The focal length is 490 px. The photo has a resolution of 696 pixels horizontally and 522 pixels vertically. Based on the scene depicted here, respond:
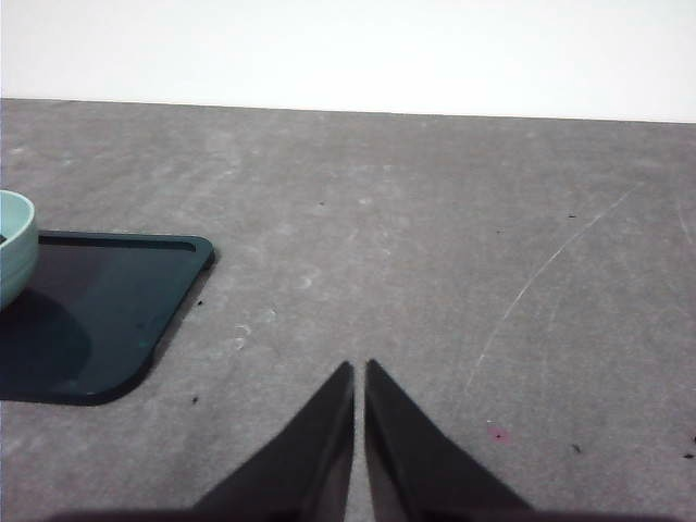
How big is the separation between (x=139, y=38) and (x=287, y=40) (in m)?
0.201

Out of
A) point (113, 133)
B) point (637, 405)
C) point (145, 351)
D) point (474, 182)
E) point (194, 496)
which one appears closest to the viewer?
point (194, 496)

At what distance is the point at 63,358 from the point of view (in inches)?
11.15

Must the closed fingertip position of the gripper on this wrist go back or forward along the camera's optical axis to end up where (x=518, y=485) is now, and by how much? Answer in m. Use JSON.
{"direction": "forward", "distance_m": 0.101}

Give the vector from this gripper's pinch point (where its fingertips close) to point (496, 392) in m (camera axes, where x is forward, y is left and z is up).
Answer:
(0.147, -0.076, -0.043)

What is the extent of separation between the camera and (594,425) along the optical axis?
0.828 feet

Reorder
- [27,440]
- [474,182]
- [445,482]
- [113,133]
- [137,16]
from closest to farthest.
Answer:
[445,482]
[27,440]
[474,182]
[113,133]
[137,16]

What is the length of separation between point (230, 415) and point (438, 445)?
7.78 inches

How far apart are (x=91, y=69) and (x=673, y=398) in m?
0.768

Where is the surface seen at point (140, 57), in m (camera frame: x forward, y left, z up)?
(0.675, 0.295, 0.277)

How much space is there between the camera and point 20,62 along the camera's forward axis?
0.693 m

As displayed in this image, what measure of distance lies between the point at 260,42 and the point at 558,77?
39.2cm

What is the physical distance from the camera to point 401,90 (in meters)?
0.667

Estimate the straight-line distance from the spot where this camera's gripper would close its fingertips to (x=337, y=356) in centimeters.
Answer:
17.1

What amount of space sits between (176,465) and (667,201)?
1.541 feet

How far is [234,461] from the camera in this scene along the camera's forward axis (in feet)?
0.767

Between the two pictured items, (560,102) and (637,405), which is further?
(560,102)

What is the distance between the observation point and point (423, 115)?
0.675m

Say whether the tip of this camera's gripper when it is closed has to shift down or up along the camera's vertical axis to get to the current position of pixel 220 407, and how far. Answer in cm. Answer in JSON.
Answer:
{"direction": "down", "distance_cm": 4.9}

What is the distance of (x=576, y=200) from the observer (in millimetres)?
466

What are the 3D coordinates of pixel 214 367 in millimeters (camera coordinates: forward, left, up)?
(284, 82, -62)

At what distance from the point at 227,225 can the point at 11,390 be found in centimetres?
20.0

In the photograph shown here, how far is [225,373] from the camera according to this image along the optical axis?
0.280 metres

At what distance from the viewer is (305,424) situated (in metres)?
0.089

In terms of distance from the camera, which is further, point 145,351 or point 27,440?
point 145,351

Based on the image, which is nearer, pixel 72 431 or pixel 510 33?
pixel 72 431

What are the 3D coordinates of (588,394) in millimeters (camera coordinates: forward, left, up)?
(270, -127, -74)
